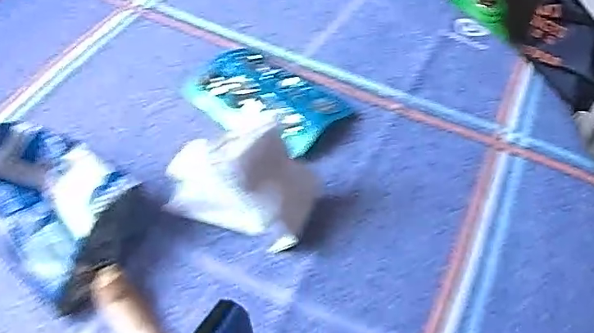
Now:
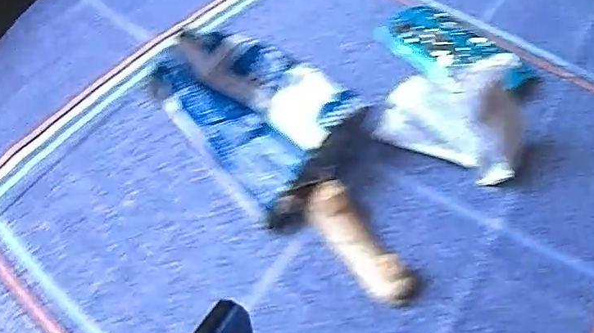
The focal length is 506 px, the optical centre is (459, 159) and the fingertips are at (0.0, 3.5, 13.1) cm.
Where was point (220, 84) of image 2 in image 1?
[12, 175]
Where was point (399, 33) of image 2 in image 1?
[207, 85]
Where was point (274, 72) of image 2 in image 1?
[55, 157]
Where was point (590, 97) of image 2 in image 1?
[420, 130]
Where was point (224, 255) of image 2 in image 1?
out of view
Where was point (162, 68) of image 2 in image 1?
out of view
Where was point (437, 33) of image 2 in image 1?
[242, 81]
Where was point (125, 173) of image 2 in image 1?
out of view
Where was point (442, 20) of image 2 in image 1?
[256, 64]
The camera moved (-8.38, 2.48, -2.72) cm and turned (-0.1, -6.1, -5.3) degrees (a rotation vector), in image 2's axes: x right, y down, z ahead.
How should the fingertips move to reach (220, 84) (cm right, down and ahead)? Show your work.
Match in image 1: (12, 175)
Lens distortion: too large to triangulate
Estimated depth ≈ 22.6 cm
Right of the camera ≈ -11.7 cm
Down from the camera ≈ -3.7 cm
Offset = (right, down, depth) − fingertips = (-11.7, -3.7, 22.6) − (0.0, 3.5, 13.1) = (-11.7, -7.2, 9.5) cm
Between the fingers? no
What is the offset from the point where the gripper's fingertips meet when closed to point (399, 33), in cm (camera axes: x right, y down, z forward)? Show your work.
Match in image 1: (207, 85)
Lens distortion: too large to triangulate
Estimated depth ≈ 33.3 cm
Right of the camera ≈ -4.1 cm
Down from the camera ≈ -8.5 cm
Offset = (right, down, depth) − fingertips = (-4.1, -8.5, 33.3) − (0.0, 3.5, 13.1) = (-4.1, -12.0, 20.2) cm
Between the fingers? no
